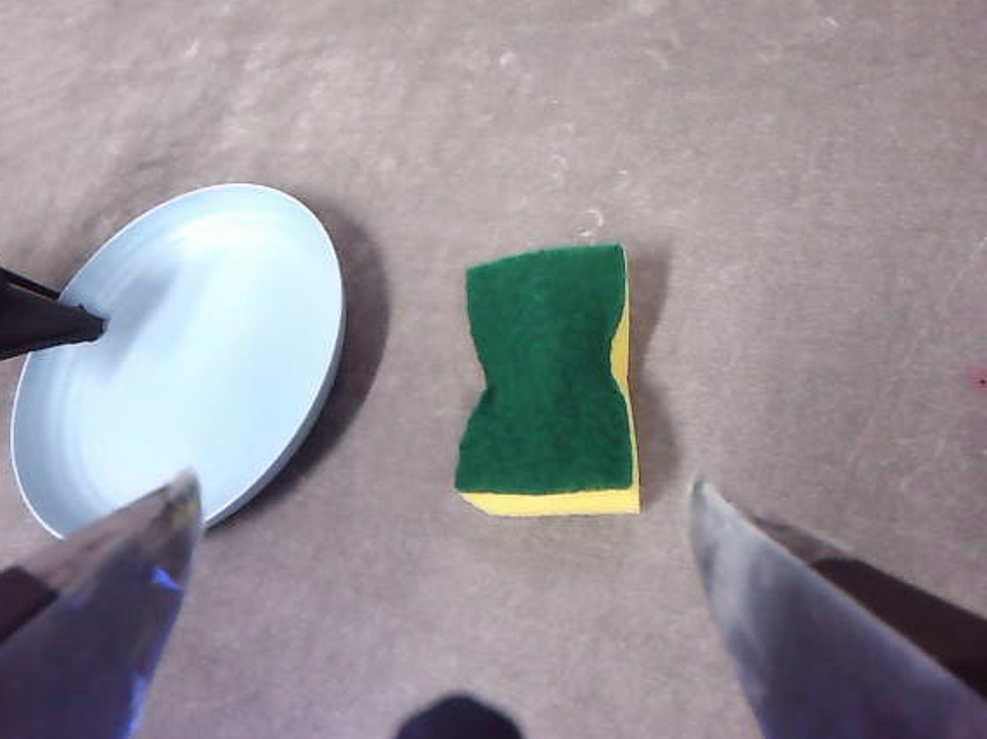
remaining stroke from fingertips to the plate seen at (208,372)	10.1 inches
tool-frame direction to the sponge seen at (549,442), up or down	down
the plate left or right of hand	left
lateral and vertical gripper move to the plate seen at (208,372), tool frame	left by 4.8 inches and down by 3.4 inches
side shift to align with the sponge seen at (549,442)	right by 1.5 inches
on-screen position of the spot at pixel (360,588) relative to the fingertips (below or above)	below
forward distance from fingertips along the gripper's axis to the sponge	5.4 inches
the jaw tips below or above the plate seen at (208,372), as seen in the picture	below
